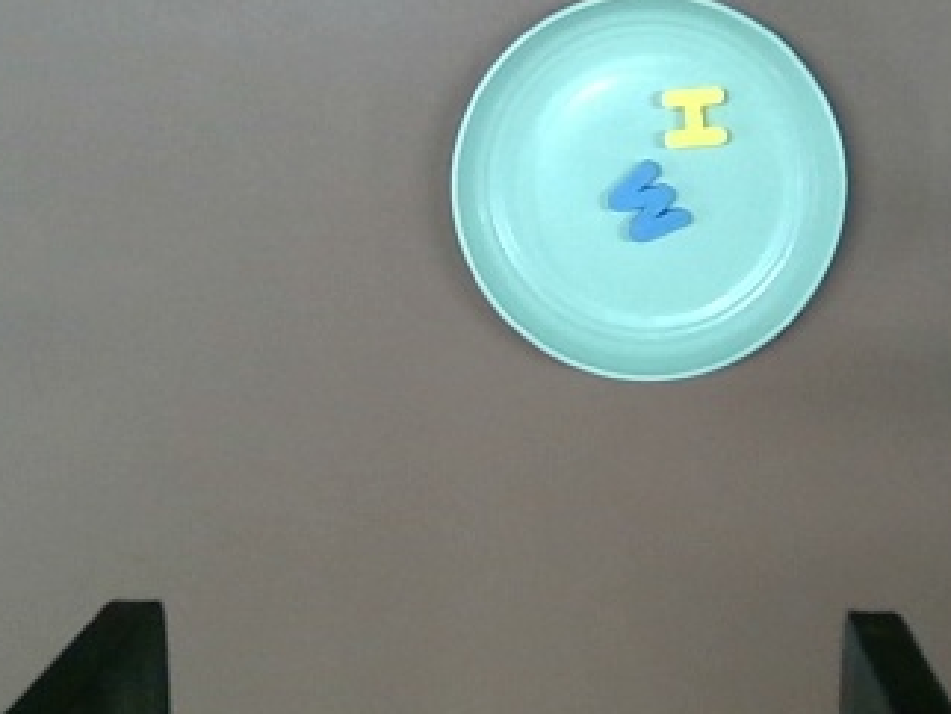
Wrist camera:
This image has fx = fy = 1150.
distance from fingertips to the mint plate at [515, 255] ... 44.6 cm
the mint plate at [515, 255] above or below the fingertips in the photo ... above
